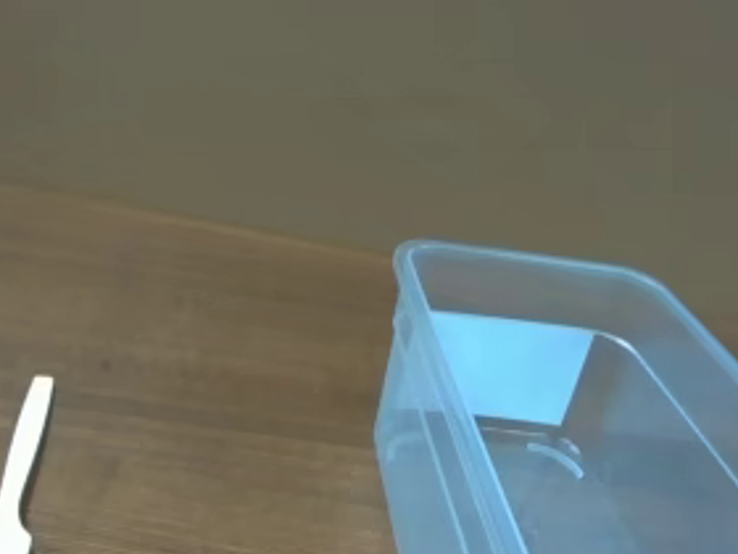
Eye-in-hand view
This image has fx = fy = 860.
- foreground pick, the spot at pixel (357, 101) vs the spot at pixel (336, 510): the spot at pixel (336, 510)
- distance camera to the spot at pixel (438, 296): 405 millimeters
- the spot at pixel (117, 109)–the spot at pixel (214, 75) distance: 73 millimeters
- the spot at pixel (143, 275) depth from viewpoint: 526 millimeters
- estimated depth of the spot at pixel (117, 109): 590 millimeters
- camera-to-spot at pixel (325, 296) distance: 550 millimeters
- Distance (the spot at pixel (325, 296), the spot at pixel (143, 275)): 115 millimeters
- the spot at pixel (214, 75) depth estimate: 580 millimeters
